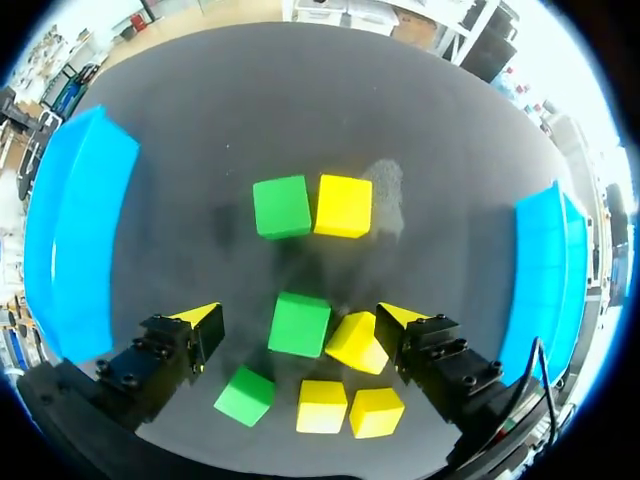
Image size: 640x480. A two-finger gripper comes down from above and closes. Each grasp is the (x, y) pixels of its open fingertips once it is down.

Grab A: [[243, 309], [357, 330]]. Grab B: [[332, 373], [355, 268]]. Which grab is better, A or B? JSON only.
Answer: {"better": "A", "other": "slips"}

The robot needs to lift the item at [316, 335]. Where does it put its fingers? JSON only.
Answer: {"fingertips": [[261, 309], [340, 324]]}

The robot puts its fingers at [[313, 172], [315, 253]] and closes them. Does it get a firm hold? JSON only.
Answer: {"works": true}

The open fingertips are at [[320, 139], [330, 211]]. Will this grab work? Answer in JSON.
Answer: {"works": false, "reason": "finger_hits_object"}

